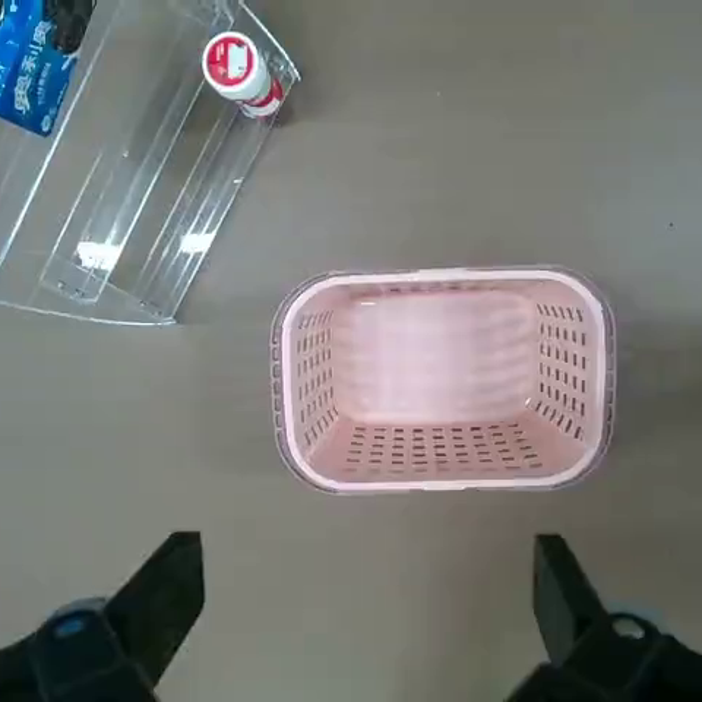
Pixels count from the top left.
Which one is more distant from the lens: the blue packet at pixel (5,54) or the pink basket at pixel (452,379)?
Probably the pink basket.
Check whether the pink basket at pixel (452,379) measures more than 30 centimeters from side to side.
No.
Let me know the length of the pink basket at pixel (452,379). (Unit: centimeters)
That's around 30 centimeters.
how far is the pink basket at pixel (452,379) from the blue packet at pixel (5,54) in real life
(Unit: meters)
About 0.49 meters apart.
